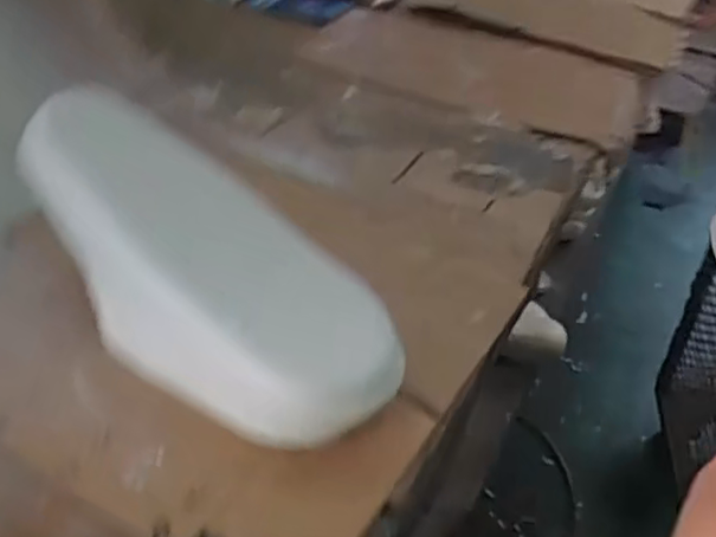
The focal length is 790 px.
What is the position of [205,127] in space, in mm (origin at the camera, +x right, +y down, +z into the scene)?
(-245, -228, 1286)

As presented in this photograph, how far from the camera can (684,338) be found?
1.54 meters

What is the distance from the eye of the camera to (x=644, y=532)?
1534 millimetres

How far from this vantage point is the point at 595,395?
1864 mm

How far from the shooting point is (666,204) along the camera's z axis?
2.40m

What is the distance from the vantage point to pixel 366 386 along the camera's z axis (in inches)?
30.71

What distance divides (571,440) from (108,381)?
1.22 meters

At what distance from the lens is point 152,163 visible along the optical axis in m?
0.80

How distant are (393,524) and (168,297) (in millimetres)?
318

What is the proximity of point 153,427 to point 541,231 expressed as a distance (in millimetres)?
582

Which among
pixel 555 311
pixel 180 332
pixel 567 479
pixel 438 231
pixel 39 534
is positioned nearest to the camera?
pixel 39 534

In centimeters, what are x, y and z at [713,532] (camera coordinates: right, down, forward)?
(15.3, 11.4, 33.3)

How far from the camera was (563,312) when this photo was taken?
77.75 inches

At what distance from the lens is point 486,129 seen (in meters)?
1.37

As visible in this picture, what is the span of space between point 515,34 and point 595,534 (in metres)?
1.09

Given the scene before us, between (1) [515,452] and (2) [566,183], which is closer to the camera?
(2) [566,183]

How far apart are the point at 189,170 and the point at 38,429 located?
0.963 feet

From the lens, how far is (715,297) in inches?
59.25

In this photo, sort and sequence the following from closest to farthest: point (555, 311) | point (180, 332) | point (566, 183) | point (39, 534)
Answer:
point (39, 534) → point (180, 332) → point (566, 183) → point (555, 311)

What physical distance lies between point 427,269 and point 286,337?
294mm

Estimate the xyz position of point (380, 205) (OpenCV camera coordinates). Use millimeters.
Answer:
(32, -89, 1108)

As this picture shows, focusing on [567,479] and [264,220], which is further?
[567,479]

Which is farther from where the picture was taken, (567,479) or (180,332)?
(567,479)
